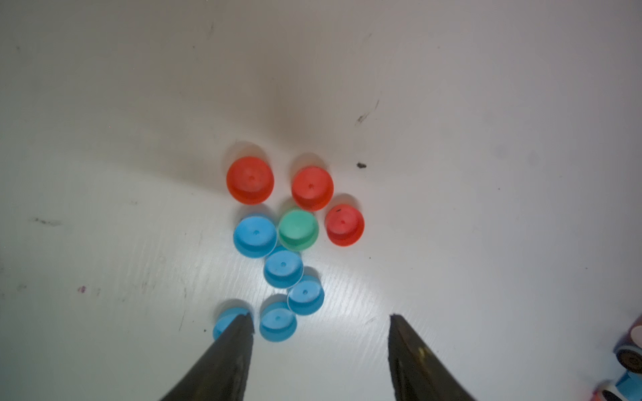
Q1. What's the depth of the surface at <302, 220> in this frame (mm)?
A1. Approximately 143 mm

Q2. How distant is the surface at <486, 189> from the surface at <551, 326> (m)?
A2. Approximately 0.182 m

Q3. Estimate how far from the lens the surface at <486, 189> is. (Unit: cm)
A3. Approximately 17.1 cm

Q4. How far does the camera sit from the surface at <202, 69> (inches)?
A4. Approximately 4.6 in

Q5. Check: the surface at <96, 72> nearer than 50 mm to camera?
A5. Nope

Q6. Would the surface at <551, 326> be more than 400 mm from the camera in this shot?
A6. Nope

